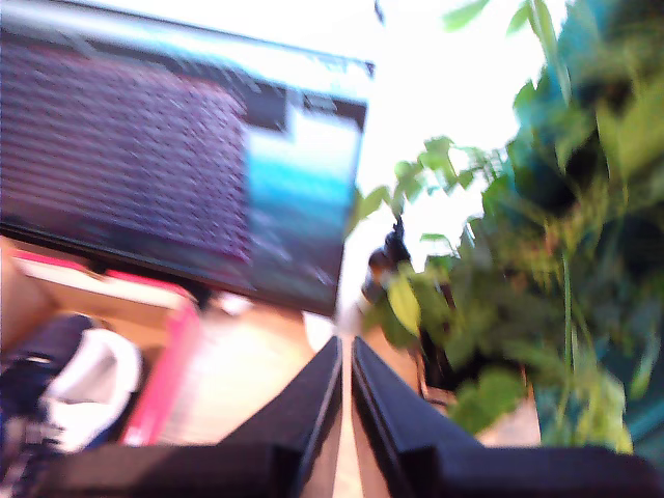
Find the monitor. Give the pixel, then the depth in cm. x=157, y=156, 42.4 centimetres
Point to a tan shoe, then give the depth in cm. I can't see the tan shoe here.
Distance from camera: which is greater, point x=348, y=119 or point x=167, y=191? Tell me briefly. Point x=167, y=191, I'd say.
